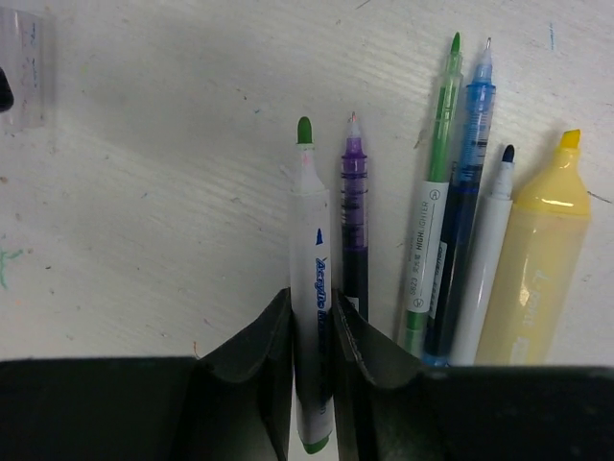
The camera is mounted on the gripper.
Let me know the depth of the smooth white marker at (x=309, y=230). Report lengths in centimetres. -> 11.0 cm
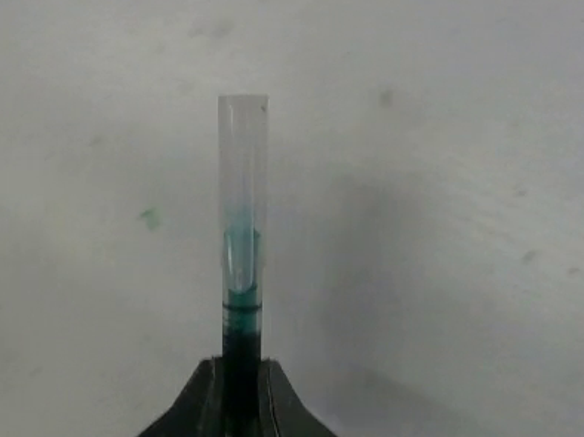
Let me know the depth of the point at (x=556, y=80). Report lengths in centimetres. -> 17.8 cm
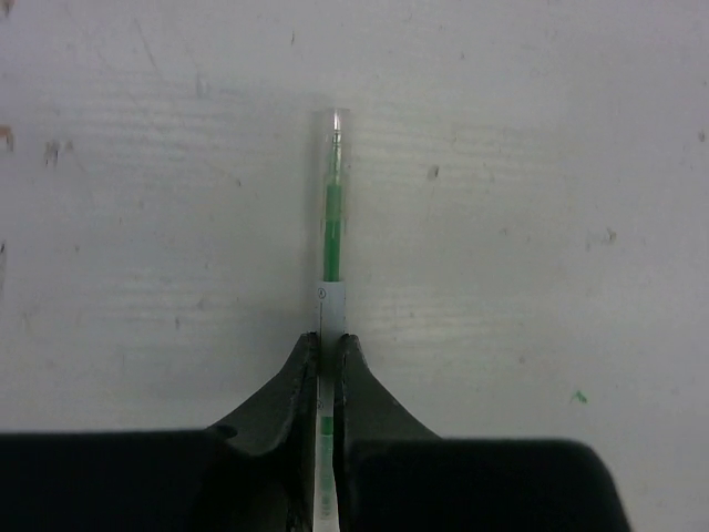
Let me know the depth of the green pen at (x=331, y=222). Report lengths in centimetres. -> 14.5 cm
